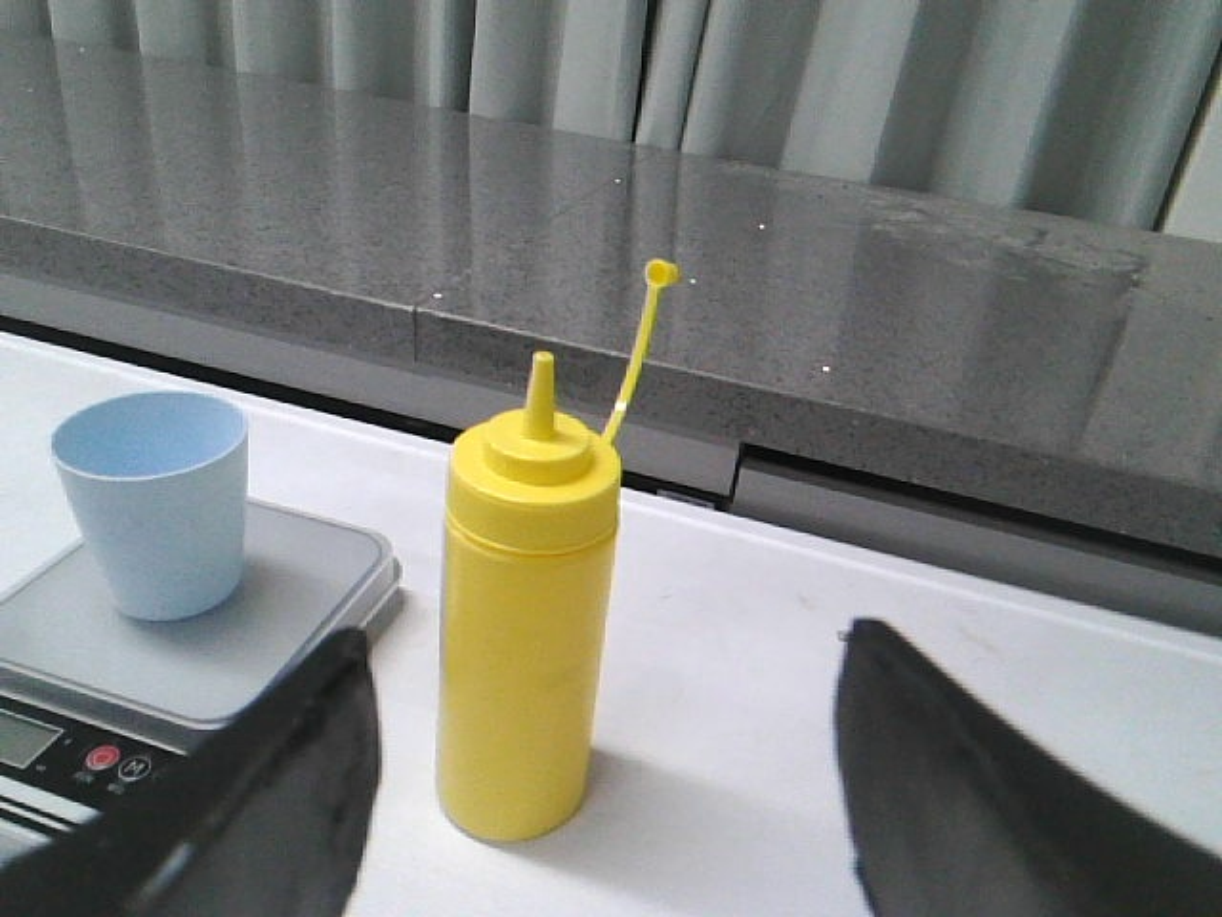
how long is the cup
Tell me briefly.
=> The estimated length of the cup is 10.0 centimeters.
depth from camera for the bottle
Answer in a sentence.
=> The image puts the bottle at a depth of 30.9 centimeters.
